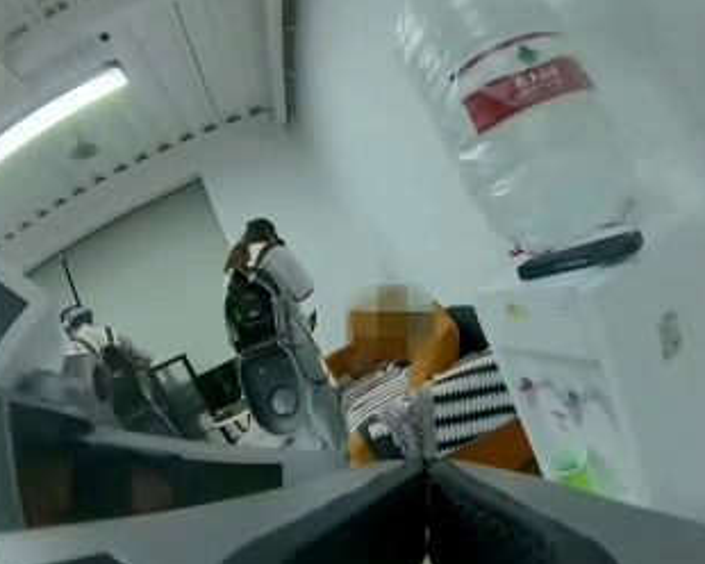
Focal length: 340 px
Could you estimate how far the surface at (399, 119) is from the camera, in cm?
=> 130 cm
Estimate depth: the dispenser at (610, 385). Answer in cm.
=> 33 cm
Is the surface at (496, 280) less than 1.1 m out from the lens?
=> Yes
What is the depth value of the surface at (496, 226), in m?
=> 0.51 m
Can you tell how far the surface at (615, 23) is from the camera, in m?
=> 0.37 m
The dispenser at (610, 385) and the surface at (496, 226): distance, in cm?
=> 30 cm
